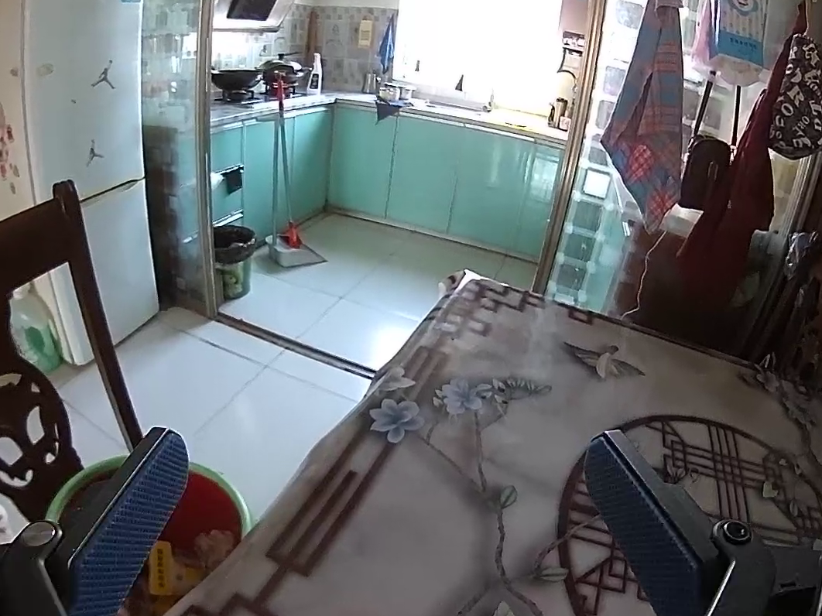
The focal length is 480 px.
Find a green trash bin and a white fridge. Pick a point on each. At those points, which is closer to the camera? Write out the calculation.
Green trash bin: at (234, 243), depth ~ 205.0 cm
White fridge: at (53, 29), depth ~ 101.1 cm
Compare the depths: 101.1 < 205.0
Closer to the camera: white fridge
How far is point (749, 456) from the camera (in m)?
0.462
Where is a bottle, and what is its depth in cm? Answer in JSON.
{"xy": [36, 343], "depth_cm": 141.3}
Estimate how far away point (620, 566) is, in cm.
34.5
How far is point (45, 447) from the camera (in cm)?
49.0
